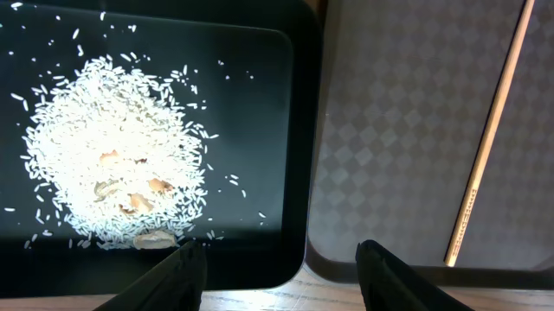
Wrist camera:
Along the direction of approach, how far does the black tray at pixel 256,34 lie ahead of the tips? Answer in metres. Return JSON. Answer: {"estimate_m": 0.142}
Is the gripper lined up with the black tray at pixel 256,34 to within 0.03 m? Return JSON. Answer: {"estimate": false}
